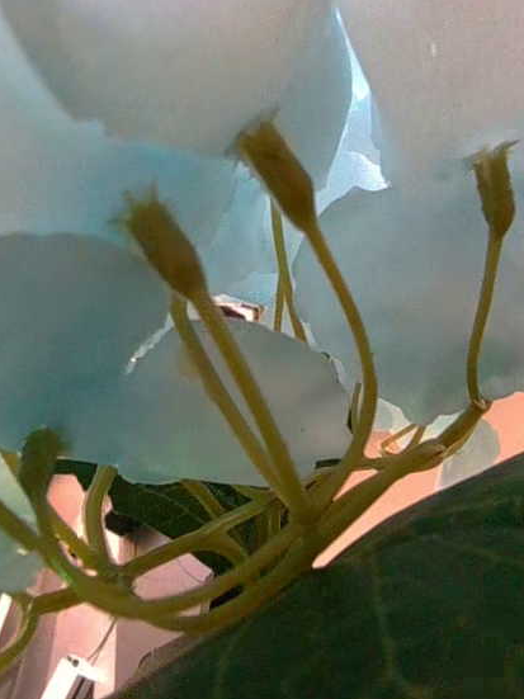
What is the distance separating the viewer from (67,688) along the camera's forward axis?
6.962ft

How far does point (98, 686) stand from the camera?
204.7 cm

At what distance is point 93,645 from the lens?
226.3cm

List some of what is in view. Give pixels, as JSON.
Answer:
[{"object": "leaf", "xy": [425, 612]}]

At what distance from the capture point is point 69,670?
2.20 meters
